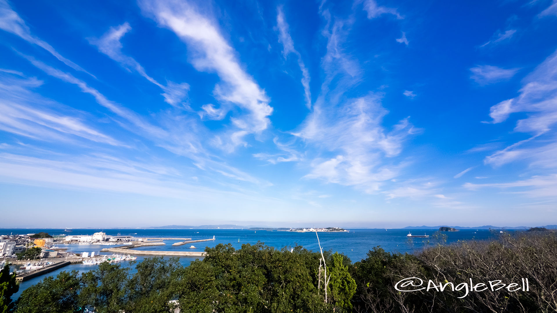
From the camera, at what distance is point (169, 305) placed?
50.8 ft

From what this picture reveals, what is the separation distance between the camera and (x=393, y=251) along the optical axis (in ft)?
226

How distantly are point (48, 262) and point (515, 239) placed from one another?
323 feet

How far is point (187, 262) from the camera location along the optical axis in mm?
61625

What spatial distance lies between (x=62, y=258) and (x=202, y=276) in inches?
3062

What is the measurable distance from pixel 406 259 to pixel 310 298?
55.7ft

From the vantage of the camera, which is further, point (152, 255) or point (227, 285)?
point (152, 255)

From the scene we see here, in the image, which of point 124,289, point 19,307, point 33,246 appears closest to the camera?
point 19,307

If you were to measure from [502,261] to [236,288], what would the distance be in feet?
63.5

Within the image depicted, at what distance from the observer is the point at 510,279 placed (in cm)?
1441

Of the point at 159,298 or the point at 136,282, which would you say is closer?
the point at 159,298

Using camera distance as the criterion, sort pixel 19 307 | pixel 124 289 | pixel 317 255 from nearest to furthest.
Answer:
1. pixel 19 307
2. pixel 124 289
3. pixel 317 255

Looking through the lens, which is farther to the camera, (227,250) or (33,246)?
(33,246)

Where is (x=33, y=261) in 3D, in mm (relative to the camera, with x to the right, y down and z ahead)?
(-60458, 25880, 58469)

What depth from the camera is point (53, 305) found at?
49.2 feet

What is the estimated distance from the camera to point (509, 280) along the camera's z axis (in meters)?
14.2

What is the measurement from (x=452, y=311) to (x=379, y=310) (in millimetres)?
5810

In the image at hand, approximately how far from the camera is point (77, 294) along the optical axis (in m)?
16.8

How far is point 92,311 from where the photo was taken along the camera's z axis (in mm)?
17594

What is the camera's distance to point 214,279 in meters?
17.6

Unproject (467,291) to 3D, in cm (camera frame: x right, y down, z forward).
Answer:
(1162, 827, 1455)

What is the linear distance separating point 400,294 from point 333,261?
855 centimetres

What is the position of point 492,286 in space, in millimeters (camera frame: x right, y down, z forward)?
(12631, 7654, 13969)
